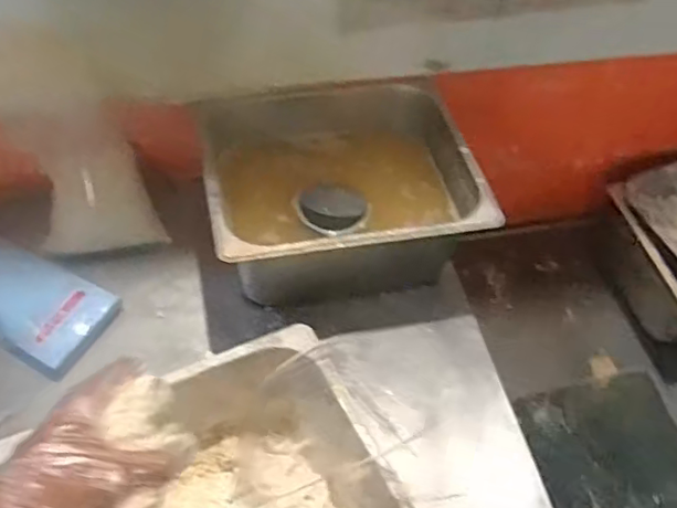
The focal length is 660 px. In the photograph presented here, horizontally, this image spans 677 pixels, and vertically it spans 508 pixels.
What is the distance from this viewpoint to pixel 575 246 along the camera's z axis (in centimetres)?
117.7

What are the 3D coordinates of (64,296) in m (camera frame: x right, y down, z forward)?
(-0.329, 0.052, 0.783)

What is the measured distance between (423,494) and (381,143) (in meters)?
0.445

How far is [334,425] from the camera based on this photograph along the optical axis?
70.2 cm

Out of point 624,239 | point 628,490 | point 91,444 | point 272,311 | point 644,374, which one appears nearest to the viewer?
point 91,444

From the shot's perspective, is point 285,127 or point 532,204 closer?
point 285,127

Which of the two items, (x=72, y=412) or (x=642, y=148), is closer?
(x=72, y=412)

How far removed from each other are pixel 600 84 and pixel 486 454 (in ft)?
2.156

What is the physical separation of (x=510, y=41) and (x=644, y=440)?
0.597 meters

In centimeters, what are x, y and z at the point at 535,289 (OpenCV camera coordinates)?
(33.7, 6.3, 114.4)

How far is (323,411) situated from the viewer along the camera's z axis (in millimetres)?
706

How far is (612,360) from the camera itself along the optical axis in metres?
1.048

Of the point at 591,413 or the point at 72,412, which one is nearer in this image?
the point at 72,412

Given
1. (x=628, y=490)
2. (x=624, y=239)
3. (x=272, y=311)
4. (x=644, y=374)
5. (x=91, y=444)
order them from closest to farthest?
(x=91, y=444) → (x=272, y=311) → (x=628, y=490) → (x=644, y=374) → (x=624, y=239)

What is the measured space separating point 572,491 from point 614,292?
38.3cm

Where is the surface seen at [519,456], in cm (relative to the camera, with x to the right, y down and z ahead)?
(20.2, 22.6, 73.0)

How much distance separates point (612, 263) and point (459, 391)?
53.4 centimetres

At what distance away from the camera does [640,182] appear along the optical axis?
115.3 centimetres

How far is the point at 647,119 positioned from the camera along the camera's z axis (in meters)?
1.097

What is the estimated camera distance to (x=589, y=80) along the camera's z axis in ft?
3.549

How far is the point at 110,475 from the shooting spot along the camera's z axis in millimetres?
371

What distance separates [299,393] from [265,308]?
0.513ft

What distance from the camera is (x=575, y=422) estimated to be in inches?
38.75
